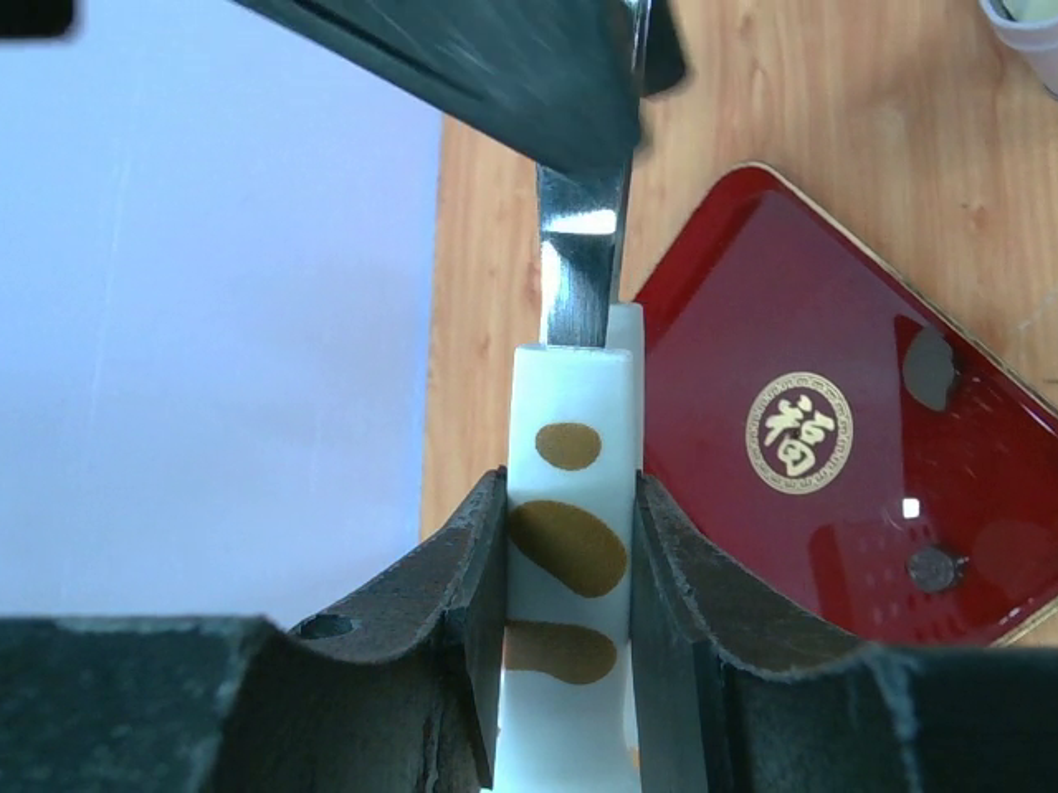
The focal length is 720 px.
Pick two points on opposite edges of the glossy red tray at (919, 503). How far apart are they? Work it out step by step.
Actual size ≈ 23.7 cm
Edges: (652, 278), (1048, 613)
Size in pixels = √((1048 - 652)² + (613 - 278)²) = 519 px
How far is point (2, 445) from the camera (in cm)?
42.8
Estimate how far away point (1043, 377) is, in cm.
25.5
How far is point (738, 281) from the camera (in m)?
0.365
